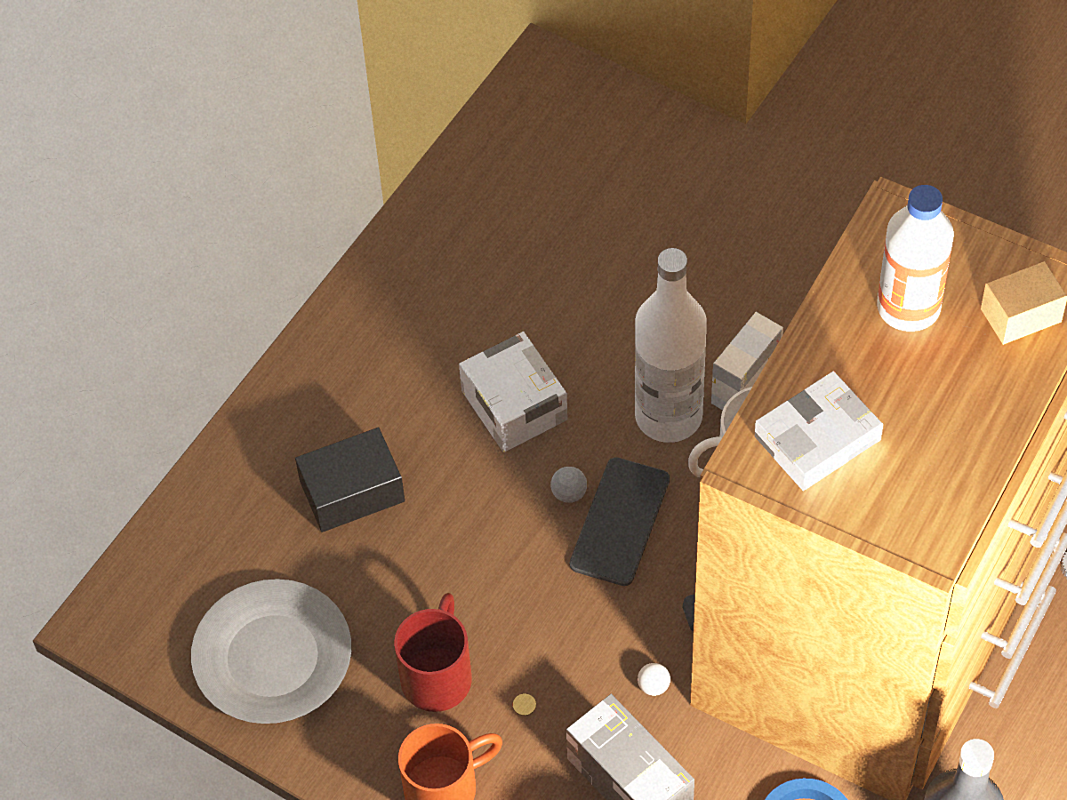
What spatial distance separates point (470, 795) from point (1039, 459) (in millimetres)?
694

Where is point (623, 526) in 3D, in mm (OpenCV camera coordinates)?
(98, 138, 2971)

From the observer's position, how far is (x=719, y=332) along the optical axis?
3.110 m

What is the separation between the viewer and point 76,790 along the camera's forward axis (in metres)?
3.582

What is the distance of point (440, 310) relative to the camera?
3.138 m

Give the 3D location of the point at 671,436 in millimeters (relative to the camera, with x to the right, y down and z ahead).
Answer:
(154, 41, 3025)

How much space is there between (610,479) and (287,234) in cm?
118.5

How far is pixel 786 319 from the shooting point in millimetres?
3117

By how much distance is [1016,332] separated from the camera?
2525 millimetres

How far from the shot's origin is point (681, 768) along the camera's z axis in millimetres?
2746

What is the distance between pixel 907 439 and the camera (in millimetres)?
2484

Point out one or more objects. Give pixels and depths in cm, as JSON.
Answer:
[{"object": "bottle", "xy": [915, 261], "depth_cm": 245.1}, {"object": "box", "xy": [818, 430], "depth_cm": 245.7}]

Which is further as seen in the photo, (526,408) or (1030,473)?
(526,408)

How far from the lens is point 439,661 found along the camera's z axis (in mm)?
2895

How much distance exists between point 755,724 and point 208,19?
73.87 inches

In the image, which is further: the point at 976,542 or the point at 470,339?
the point at 470,339

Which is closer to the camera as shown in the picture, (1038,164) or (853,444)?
(853,444)

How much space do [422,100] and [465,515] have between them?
843mm
